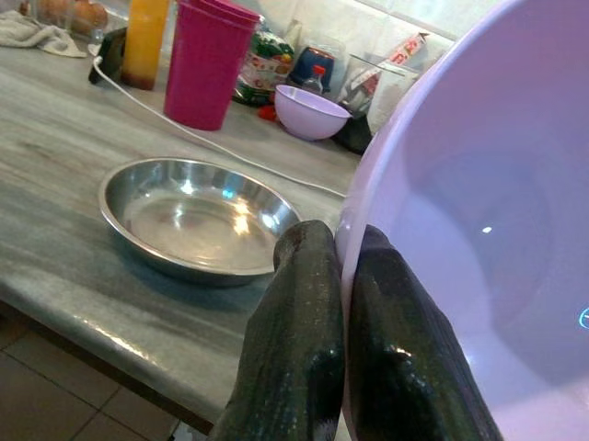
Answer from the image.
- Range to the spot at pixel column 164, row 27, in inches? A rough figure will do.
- 22 inches
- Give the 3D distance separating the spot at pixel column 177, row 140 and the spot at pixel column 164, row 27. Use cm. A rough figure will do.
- 21 centimeters
